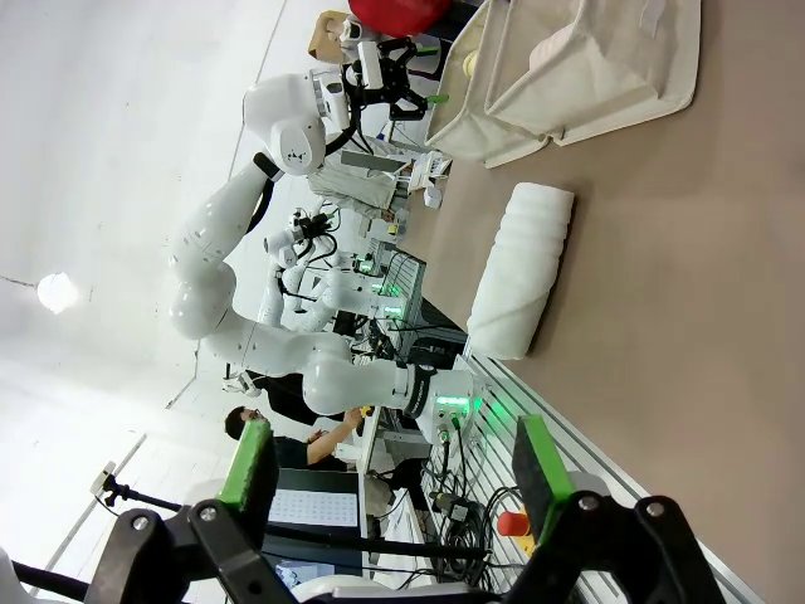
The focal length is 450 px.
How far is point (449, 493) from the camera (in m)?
0.996
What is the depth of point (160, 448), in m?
3.690
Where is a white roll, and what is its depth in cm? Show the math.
Pixel: (522, 267)
Edge pixels: (492, 357), (549, 187)
Apparent size = √((549 − 492)² + (357 − 187)²) = 179 px
Physical size ≈ 21.3 cm
Distance from the camera = focal length × physical size / apparent size = 450 × 21.3 / 179 = 53.5 cm
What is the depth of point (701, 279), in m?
0.300
